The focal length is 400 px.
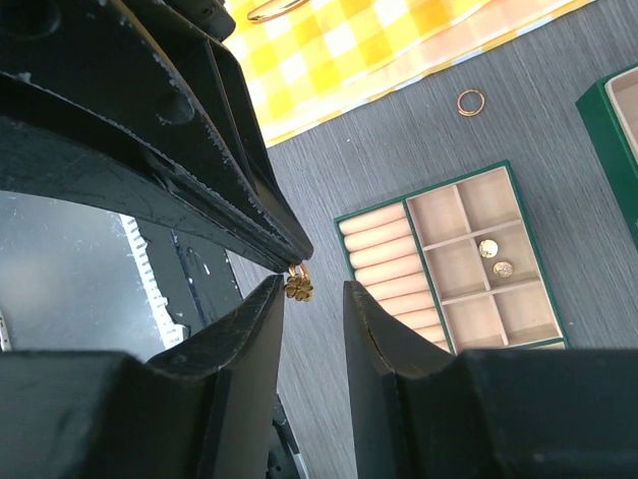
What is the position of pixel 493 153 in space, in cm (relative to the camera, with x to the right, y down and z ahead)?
(14.7, -7.3, 33.6)

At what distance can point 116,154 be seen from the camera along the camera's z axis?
0.090 metres

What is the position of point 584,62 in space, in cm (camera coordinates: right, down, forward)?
(20.7, -13.8, 30.7)

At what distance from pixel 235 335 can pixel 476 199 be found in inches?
11.71

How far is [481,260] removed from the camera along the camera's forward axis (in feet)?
1.099

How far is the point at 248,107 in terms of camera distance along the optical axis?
143 mm

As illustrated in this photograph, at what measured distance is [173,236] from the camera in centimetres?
46.5

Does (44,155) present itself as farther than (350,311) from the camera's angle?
No

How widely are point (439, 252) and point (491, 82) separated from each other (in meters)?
0.150

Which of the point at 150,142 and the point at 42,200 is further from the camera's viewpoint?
the point at 42,200

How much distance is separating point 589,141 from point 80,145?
1.153ft

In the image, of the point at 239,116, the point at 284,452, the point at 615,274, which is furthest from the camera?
the point at 284,452

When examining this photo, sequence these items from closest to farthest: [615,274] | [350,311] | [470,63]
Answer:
[350,311]
[615,274]
[470,63]

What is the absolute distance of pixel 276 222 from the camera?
0.128 meters

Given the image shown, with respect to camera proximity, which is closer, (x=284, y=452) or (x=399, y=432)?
(x=399, y=432)

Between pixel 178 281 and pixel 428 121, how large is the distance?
32.4cm

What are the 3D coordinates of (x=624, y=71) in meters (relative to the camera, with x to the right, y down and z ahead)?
(0.192, -0.106, 0.249)

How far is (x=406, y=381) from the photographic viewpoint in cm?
4.6

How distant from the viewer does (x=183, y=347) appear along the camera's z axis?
0.082m

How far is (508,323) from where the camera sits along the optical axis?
1.104 ft

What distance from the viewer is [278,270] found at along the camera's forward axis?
0.145m

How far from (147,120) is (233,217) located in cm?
4.1

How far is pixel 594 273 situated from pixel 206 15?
33.4 cm
